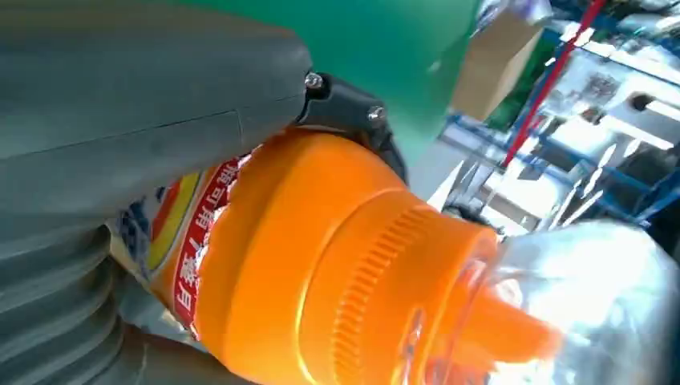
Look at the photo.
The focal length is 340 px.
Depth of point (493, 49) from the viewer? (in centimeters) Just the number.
78.4
